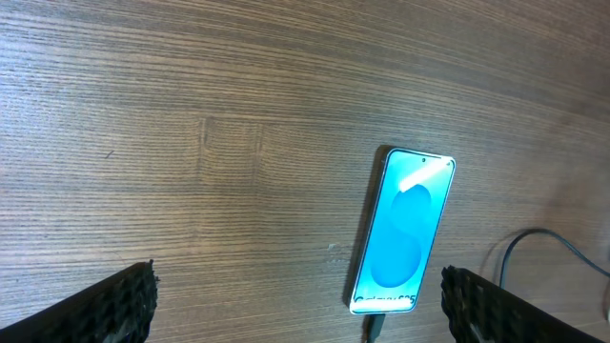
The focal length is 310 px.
(1) The phone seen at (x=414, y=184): how far in front of the fingers, along the direction the hand points? Give it in metres. Leave out the unit.
Solution: 0.153
(2) Checking alignment with the phone: does the arm go left or right?
Solution: right
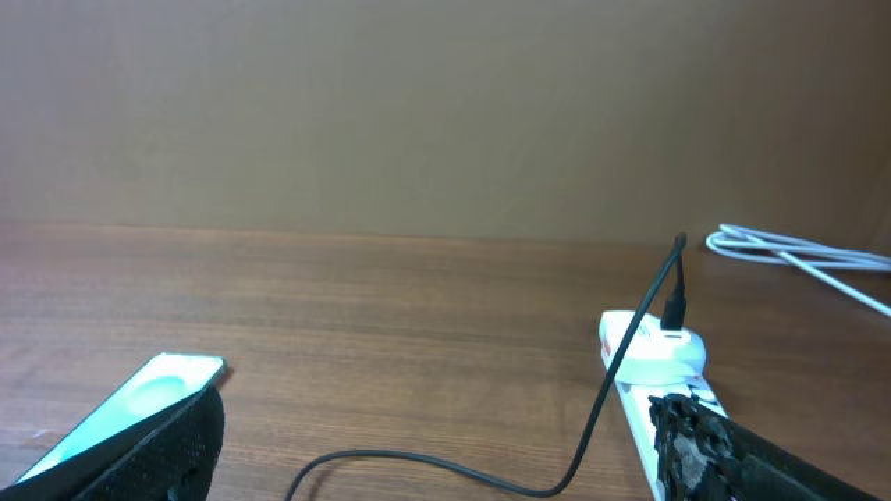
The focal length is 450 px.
(3) The phone: how far in front of the fingers, along the direction the hand points? Give it in metres. Leave out the unit.
Solution: 0.219
(4) Checking alignment with the phone: does the arm go left or right?
Solution: left
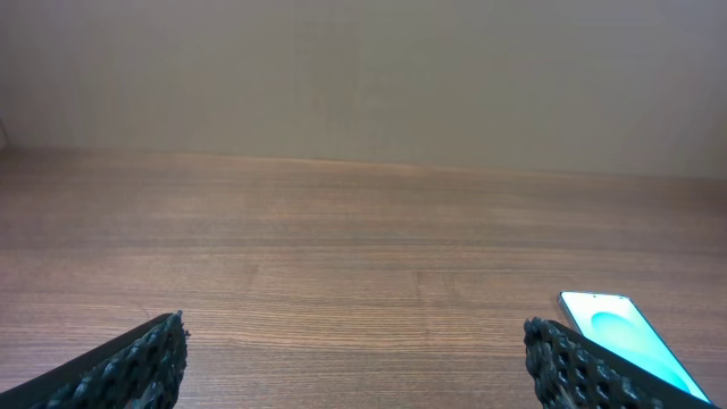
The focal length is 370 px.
(5) The phone: how far in front of the fingers, along the direction the hand points? Give it in metres. Leave out the unit.
Solution: 0.189
(6) Checking alignment with the phone: does the arm go left or right?
Solution: right
